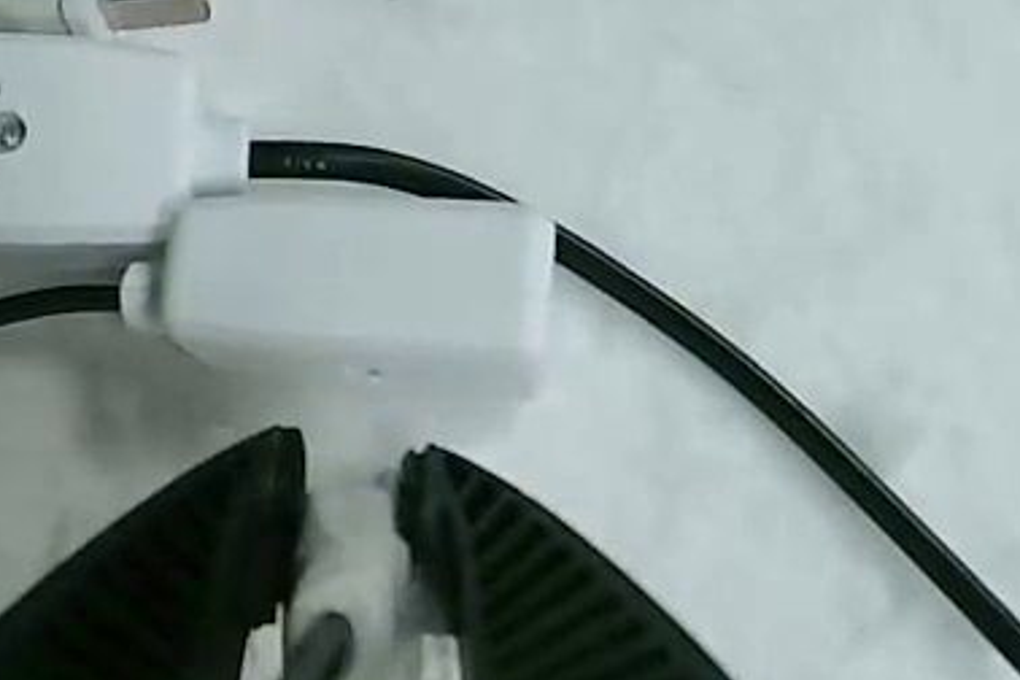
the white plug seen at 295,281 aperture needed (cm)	2.4
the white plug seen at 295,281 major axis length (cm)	5.6
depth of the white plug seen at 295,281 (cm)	15.0
